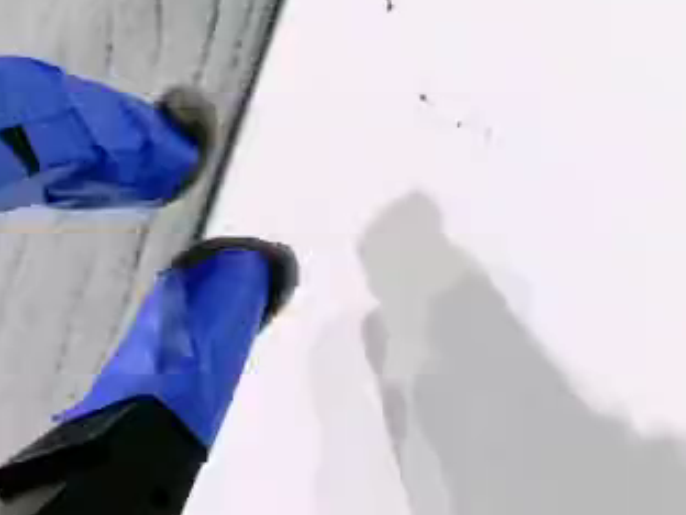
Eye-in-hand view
the spot at (x=482, y=84) depth (from camera) (cm):
14
further back: the spot at (x=451, y=214) or the spot at (x=69, y=348):
spot at (x=69, y=348)
the spot at (x=227, y=430) z-depth (cm):
20
